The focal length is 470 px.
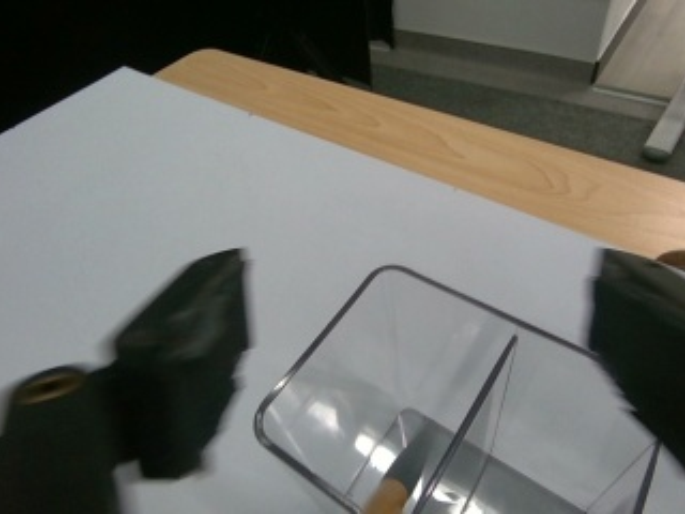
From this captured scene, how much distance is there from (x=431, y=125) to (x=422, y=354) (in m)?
0.276

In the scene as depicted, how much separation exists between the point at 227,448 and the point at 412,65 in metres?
1.712

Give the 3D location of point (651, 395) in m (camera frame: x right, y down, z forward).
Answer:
(0.051, 0.023, 0.072)

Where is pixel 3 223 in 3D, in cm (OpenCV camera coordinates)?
(-24.6, -2.4, 35.5)

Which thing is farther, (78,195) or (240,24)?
(240,24)

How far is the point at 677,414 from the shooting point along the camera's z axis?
67 mm

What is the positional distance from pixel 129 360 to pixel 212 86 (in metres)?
0.477

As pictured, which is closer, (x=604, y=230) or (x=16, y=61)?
(x=604, y=230)

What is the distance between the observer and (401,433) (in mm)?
183

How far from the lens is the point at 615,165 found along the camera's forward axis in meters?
0.319

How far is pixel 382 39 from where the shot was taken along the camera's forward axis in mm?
1828

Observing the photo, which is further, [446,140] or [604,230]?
[446,140]

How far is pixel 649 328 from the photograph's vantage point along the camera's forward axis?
0.234ft

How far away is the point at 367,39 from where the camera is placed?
126.6 cm

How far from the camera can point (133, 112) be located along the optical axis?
17.09 inches

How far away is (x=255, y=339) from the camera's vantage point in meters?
0.252

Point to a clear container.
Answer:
[437, 410]

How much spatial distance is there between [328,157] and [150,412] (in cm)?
29.5
